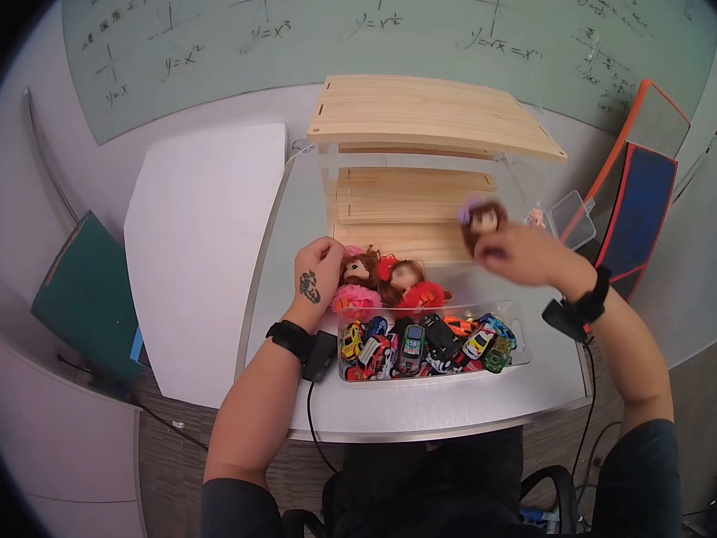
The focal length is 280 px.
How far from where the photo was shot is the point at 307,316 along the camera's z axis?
367 millimetres

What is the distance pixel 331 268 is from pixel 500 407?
325mm

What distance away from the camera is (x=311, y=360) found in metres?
0.349

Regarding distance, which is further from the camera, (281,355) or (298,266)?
(298,266)

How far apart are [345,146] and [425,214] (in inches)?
7.41

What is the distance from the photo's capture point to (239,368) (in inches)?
14.69

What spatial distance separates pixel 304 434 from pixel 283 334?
0.517 ft

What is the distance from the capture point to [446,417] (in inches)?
13.14

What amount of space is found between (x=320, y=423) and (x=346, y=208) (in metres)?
0.352

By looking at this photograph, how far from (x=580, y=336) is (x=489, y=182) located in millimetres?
335

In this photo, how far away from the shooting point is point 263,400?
0.296 meters

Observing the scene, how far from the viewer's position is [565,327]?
10.58 inches

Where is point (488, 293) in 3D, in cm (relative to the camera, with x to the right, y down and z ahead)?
(23.0, 4.3, 45.1)

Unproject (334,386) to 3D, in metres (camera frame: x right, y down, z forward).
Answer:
(-0.037, 0.168, 0.371)

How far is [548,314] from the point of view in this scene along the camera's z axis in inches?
11.31

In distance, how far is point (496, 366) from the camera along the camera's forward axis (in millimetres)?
290

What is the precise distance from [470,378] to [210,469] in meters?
0.375

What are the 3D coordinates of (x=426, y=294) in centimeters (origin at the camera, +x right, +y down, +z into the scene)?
(9.4, 3.5, 37.7)

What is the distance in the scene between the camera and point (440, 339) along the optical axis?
340mm
